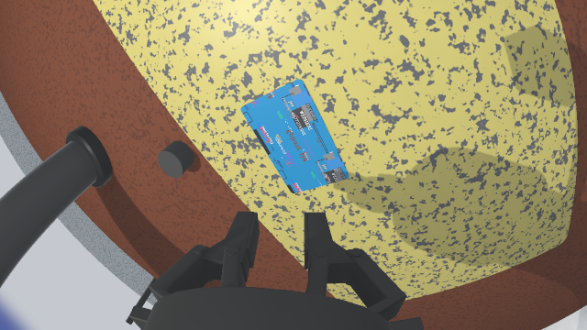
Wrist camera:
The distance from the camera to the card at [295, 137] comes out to 189 millimeters.
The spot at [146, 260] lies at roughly 415 millimeters from the camera.
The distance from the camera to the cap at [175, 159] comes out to 207 millimeters.
